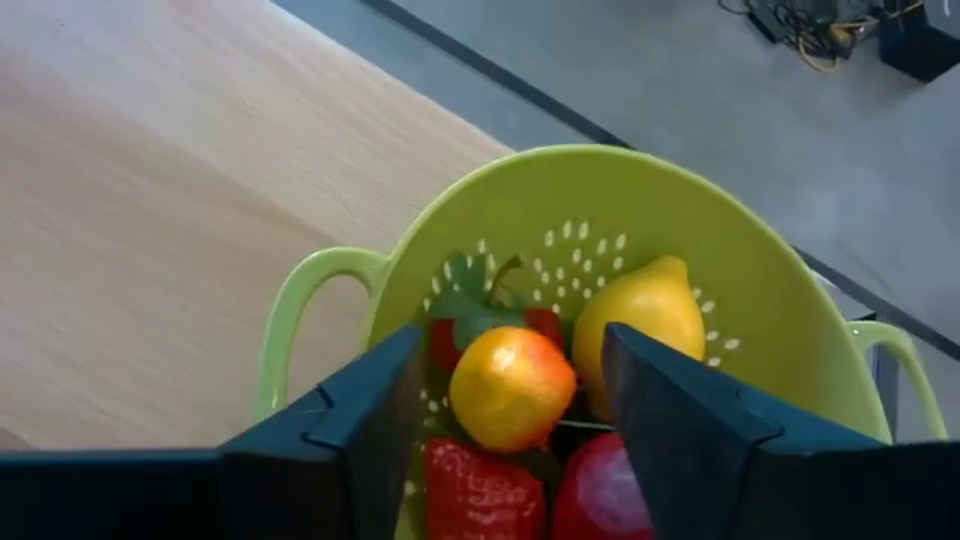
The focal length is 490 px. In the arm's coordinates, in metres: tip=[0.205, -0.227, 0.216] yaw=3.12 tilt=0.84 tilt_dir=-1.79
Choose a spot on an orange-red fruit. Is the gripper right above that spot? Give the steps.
Orange-red fruit: pixel (512, 386)
Where the gripper would land: (492, 381)
Error right in the image ~ 0.005 m
Error up in the image ~ -0.001 m
Image right, in the arm's axes = (cos(yaw), sin(yaw)) = (cos(3.12), sin(3.12)) = (-1.000, 0.022)
Image up, in the arm's axes = (-sin(yaw), cos(yaw)) = (-0.022, -1.000)
Move = error right * image right + error up * image up = 0.005 * (-1.000, 0.022) + (-0.001) * (-0.022, -1.000) = (-0.005, 0.001) m
Goal = tip + move = (0.205, -0.227) + (-0.005, 0.001) = (0.200, -0.226) m
Distance to move = sqrt((-0.005)**2 + 0.001**2) = 0.005 m
Lined up (within 0.02 m)? 0.005 < 0.02, so yes
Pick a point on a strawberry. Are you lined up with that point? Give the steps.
Strawberry: pixel (473, 495)
Where the gripper would land: (492, 381)
Error right in the image ~ -0.002 m
Error up in the image ~ -0.028 m
Image right, in the arm's axes = (cos(yaw), sin(yaw)) = (cos(3.12), sin(3.12)) = (-1.000, 0.022)
Image up, in the arm's axes = (-sin(yaw), cos(yaw)) = (-0.022, -1.000)
Move = error right * image right + error up * image up = -0.002 * (-1.000, 0.022) + (-0.028) * (-0.022, -1.000) = (0.003, 0.028) m
Goal = tip + move = (0.205, -0.227) + (0.003, 0.028) = (0.208, -0.199) m
Distance to move = sqrt(0.003**2 + 0.028**2) = 0.028 m
Lined up (within 0.02 m)? 0.028 >= 0.02, so no
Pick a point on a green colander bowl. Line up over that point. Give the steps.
Green colander bowl: pixel (780, 300)
Where the gripper would land: (492, 381)
Error right in the image ~ 0.101 m
Error up in the image ~ 0.032 m
Image right, in the arm's axes = (cos(yaw), sin(yaw)) = (cos(3.12), sin(3.12)) = (-1.000, 0.022)
Image up, in the arm's axes = (-sin(yaw), cos(yaw)) = (-0.022, -1.000)
Move = error right * image right + error up * image up = 0.101 * (-1.000, 0.022) + 0.032 * (-0.022, -1.000) = (-0.102, -0.030) m
Goal = tip + move = (0.205, -0.227) + (-0.102, -0.030) = (0.103, -0.257) m
Distance to move = sqrt((-0.102)**2 + (-0.030)**2) = 0.106 m
Lined up before the move (within 0.02 m)? 0.106 >= 0.02, so no
